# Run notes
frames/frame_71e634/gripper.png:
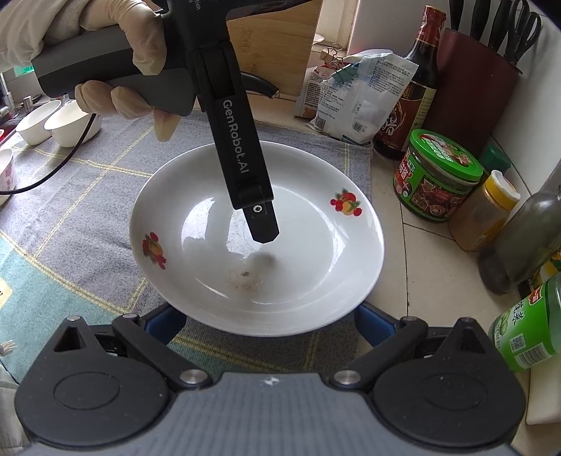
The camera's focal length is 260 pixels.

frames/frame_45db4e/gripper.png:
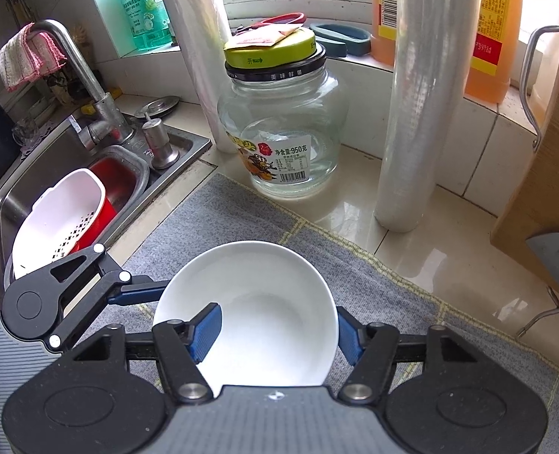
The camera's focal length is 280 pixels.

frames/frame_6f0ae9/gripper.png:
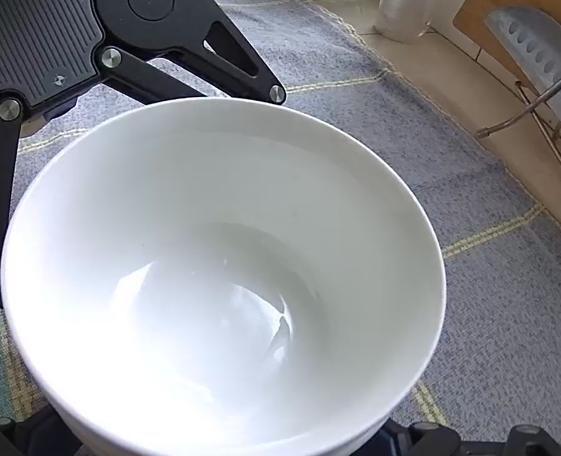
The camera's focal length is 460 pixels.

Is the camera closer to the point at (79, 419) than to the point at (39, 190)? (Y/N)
Y.
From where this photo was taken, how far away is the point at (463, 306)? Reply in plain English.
Maybe 218 mm.
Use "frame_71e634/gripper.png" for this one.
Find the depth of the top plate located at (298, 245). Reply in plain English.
Approximately 171 mm.
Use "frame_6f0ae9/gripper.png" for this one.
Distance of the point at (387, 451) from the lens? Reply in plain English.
Roughly 100 mm.
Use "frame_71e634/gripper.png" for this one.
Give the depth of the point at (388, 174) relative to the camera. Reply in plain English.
Around 327 mm.
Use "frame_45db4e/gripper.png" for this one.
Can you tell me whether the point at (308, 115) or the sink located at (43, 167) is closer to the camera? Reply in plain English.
The point at (308, 115) is nearer.
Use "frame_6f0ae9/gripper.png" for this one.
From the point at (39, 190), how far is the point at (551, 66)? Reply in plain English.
I get 308 mm.
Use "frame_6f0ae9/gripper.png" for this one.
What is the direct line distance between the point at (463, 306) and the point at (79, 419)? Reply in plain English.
roughly 196 mm
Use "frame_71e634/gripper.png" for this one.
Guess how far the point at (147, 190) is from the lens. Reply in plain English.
It's roughly 146 mm from the lens.
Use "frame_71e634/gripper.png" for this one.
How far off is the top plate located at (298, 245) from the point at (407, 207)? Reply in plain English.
The distance is about 195 mm.
